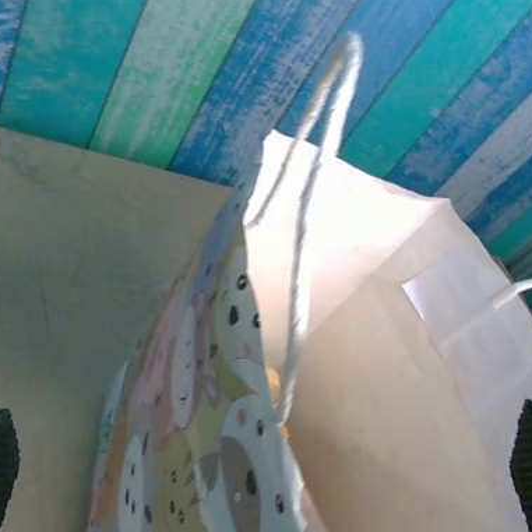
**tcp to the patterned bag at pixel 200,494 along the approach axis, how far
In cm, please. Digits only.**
5.4

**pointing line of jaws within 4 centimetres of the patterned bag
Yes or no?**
No

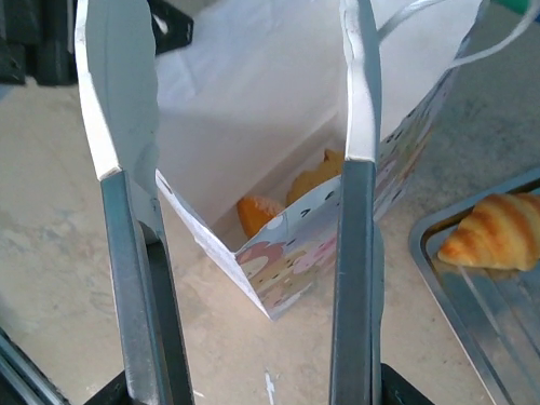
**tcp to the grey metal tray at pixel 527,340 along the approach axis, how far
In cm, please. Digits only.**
25.8

